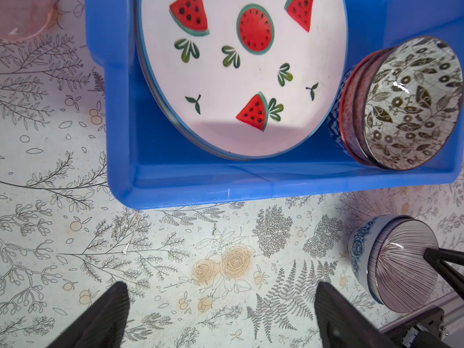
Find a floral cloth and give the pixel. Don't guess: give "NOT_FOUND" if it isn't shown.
(16, 164)
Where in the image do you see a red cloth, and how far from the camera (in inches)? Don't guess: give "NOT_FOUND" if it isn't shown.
NOT_FOUND
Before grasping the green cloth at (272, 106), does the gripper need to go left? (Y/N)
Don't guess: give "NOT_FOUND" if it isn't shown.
NOT_FOUND
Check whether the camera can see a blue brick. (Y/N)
N
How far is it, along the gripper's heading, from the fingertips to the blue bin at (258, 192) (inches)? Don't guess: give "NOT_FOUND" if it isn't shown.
2.9 inches
